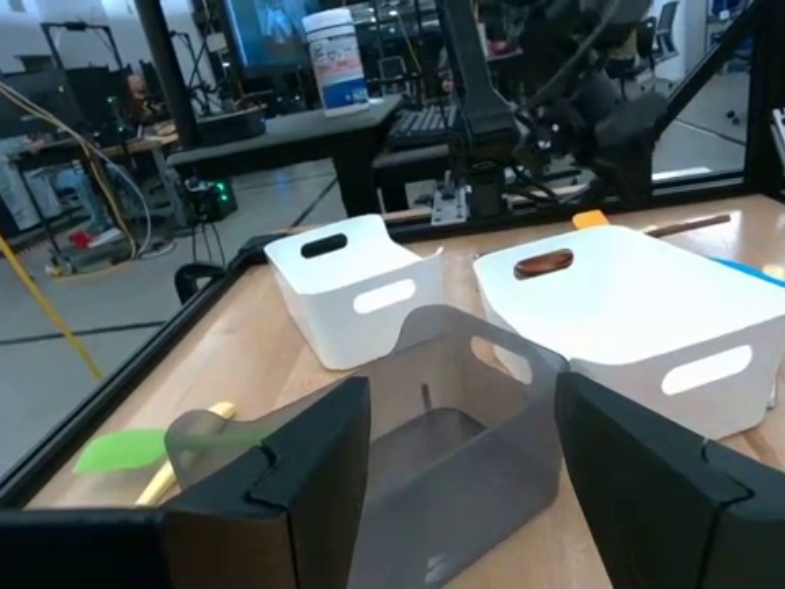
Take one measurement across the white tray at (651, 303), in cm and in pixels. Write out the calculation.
Physical size ≈ 22.0 cm
Edge pixels: (483, 256), (775, 375)
Size in the image = sqrt((775 - 483)^2 + (375 - 256)^2) = 315 px
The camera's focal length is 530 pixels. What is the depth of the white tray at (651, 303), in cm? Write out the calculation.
Distance from the camera = focal length * physical size / size in the image = 530 * 22.0 / 315 = 37.0 cm
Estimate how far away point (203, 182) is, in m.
1.162
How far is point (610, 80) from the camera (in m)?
0.497
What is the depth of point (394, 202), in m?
1.125
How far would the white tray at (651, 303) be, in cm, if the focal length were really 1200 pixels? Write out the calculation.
Distance from the camera = focal length * physical size / size in the image = 1200 * 22.0 / 315 = 83.8 cm
